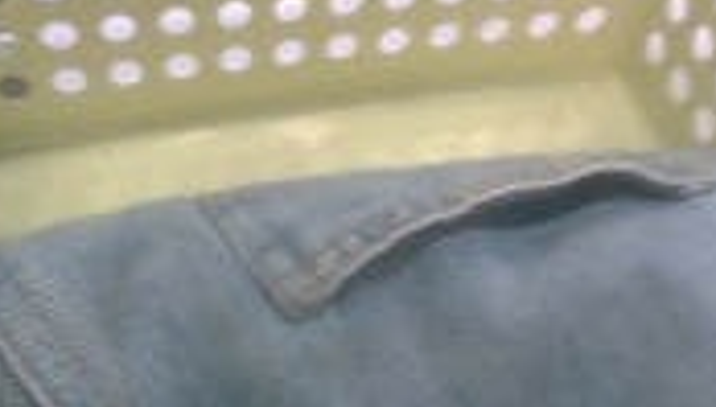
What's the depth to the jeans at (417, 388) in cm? Roughly 15.6 cm.
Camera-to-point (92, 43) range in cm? 22.4 cm.
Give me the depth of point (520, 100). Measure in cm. Roughly 26.8 cm.
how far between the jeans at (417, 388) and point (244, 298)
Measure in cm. Best guess: 3.4 cm.
